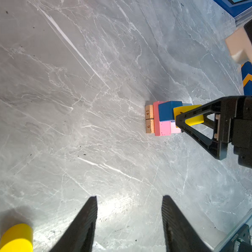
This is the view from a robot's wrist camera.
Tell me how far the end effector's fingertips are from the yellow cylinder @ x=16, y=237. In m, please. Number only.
0.130
